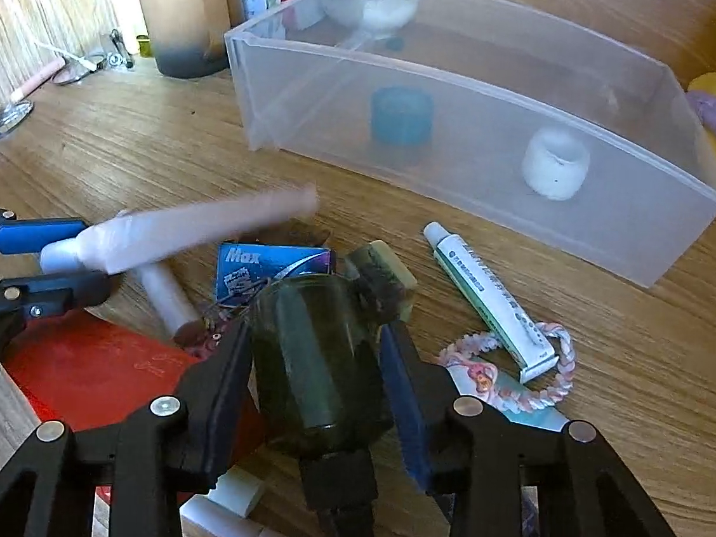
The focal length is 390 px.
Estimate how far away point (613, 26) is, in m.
0.25
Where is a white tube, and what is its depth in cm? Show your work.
Location: (124, 242)
Edges: (172, 208), (185, 250)
Span in the image = √((185 - 172)² + (250 - 208)²) = 44 px
Real span ≈ 1.9 cm
Distance from the camera = focal length · real span / span in the image = 390 · 1.9 / 44 = 16.8 cm
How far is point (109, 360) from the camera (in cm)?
12.0
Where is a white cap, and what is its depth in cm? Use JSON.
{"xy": [434, 231], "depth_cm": 17.3}
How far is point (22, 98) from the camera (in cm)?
34.1
